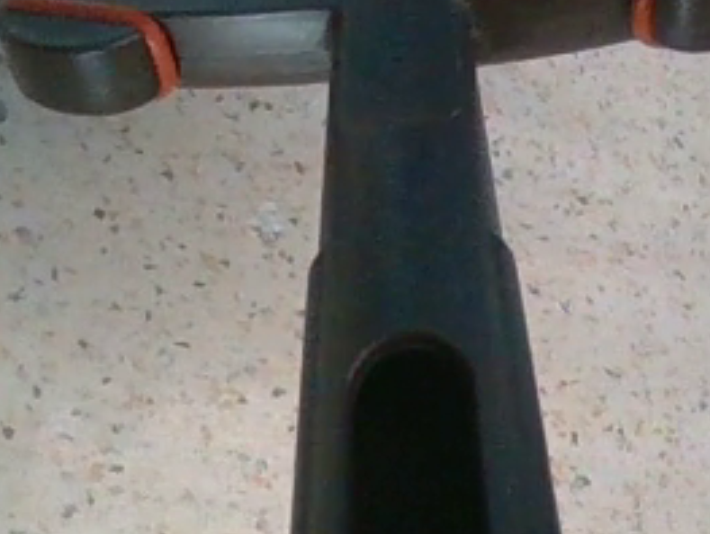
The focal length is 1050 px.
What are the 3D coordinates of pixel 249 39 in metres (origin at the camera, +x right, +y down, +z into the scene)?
(-0.014, -0.032, 0.149)

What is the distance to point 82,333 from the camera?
22.0 cm

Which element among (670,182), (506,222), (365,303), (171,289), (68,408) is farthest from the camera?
(670,182)

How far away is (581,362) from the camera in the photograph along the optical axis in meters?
0.291

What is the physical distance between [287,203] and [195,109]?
31 millimetres

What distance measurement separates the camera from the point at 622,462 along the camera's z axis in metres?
0.285

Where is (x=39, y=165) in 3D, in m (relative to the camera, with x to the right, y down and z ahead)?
(-0.066, -0.021, 0.228)

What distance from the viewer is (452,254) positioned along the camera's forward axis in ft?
0.352

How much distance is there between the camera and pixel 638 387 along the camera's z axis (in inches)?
11.77

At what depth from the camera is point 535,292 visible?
29.1 centimetres

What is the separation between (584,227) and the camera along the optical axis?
0.311 m

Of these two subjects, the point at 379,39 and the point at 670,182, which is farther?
the point at 670,182

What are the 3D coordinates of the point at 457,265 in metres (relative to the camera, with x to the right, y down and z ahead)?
(0.011, 0.000, 0.106)

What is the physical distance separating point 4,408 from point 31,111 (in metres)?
0.066

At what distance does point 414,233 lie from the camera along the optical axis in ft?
0.359

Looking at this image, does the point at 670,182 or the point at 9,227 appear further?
the point at 670,182

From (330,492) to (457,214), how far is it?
0.035m

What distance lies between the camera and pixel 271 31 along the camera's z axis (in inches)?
5.79

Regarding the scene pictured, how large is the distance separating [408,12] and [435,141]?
2.7 centimetres

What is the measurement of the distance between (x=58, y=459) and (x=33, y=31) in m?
0.092

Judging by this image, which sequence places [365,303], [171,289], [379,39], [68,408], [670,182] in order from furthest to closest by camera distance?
[670,182]
[171,289]
[68,408]
[379,39]
[365,303]

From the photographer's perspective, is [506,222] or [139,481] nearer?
[139,481]
